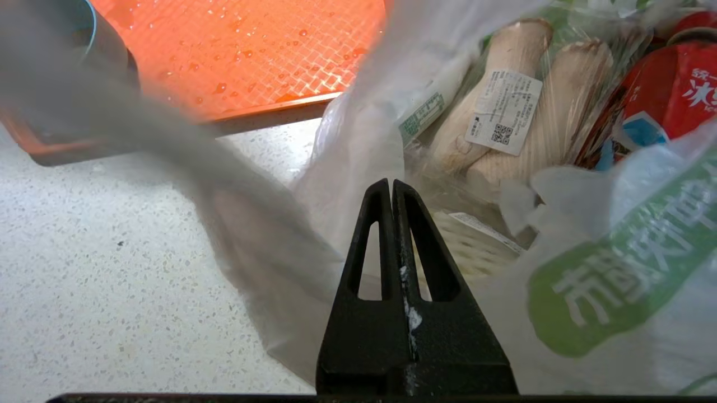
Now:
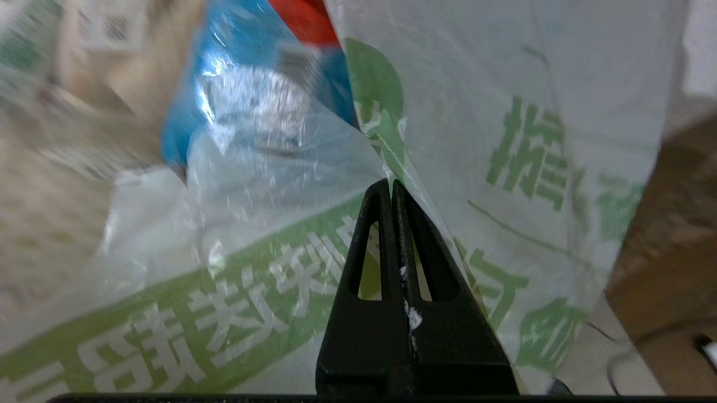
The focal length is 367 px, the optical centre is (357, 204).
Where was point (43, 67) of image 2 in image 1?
[422, 141]
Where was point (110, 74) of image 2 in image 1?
[482, 163]
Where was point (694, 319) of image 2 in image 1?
out of view
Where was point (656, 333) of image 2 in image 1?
out of view
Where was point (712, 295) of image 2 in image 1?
out of view
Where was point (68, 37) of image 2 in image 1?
[459, 130]
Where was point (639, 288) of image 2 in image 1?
out of view
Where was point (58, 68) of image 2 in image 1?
[439, 147]
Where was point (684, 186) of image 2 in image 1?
out of view
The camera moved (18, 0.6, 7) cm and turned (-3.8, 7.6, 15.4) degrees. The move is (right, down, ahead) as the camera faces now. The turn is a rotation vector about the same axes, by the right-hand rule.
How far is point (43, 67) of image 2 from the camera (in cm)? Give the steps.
In image 1: (422, 141)
Lens distortion: small
Corrected for the turn = (422, 141) rotated by (3.8, -7.6, -15.4) degrees = (352, 108)
Shift in x = 352 - 43 = 309 px
Pixels from centre = 352 - 357 = -5 px
Depth = (focal length * move right - pixels from centre * move ahead) / shift = (367 * 18 - (-5) * 7) / 309 = (6606 - (-35)) / 309 = 6641 / 309 = 21.5 cm
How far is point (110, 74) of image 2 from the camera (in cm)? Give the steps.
In image 1: (482, 163)
Lens distortion: small
Corrected for the turn = (482, 163) rotated by (3.8, -7.6, -15.4) degrees = (413, 115)
Shift in x = 413 - 110 = 303 px
Pixels from centre = 413 - 357 = 56 px
Depth = (focal length * move right - pixels from centre * move ahead) / shift = (367 * 18 - 56 * 7) / 303 = (6606 - 392) / 303 = 6214 / 303 = 20.5 cm
